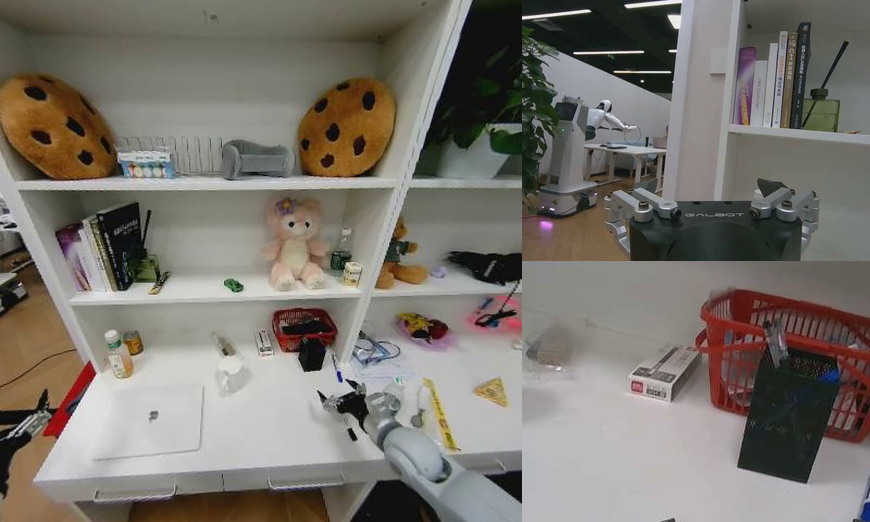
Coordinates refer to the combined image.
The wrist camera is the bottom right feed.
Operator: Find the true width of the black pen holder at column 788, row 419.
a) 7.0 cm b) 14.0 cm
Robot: a
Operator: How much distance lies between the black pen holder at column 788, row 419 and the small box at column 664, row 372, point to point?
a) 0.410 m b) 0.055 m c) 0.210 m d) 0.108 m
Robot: c
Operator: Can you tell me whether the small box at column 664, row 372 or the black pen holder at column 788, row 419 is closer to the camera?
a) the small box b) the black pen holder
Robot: b
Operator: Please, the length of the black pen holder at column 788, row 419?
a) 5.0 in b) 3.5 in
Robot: a
